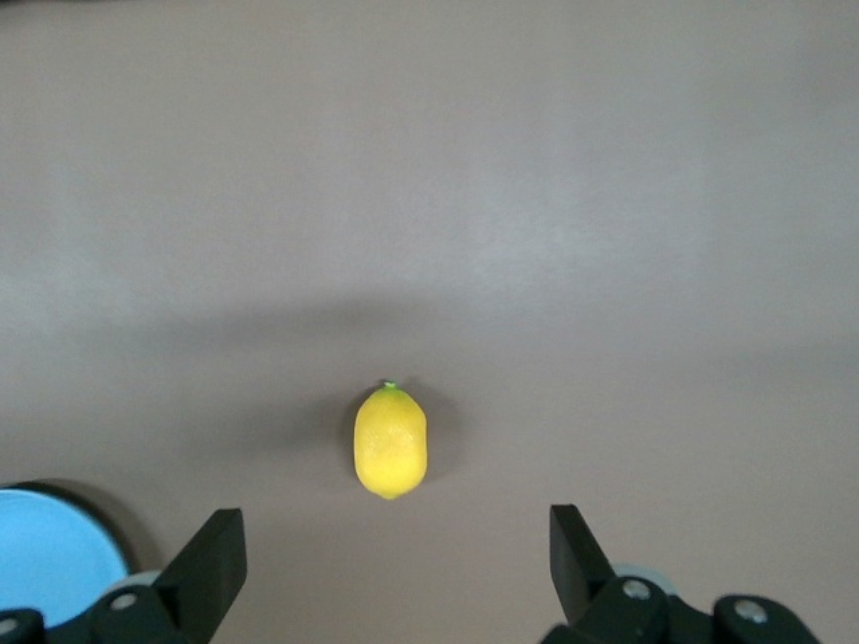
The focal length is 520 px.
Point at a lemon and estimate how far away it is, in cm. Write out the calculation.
Pixel: (389, 421)
Edges: (390, 381), (390, 498)
Size in pixels = 498 − 381 = 117 px
Actual size ≈ 9.2 cm
Depth = focal length × actual size / size in pixels = 520 × 9.2 / 117 = 40.9 cm
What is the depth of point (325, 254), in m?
0.44
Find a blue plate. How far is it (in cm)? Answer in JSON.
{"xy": [61, 560], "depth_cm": 45.7}
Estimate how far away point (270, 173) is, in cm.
43.2
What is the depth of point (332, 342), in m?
0.45
